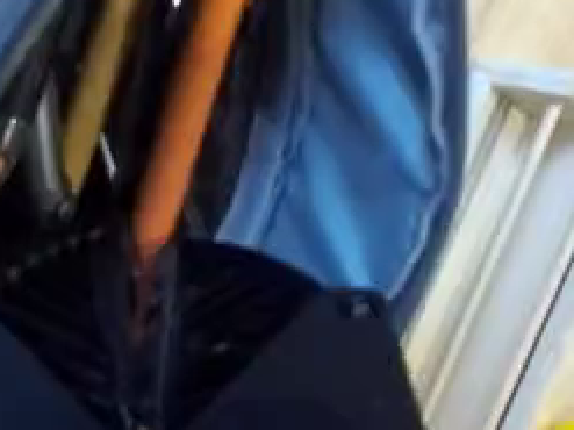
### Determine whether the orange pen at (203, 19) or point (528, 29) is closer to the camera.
The orange pen at (203, 19)

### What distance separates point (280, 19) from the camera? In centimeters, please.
20.4 cm

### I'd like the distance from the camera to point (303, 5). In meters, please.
0.201 m

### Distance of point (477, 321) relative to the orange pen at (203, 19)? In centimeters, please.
20.6 cm

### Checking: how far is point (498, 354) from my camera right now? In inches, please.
13.7 in

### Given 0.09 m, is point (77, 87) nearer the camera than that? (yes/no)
No

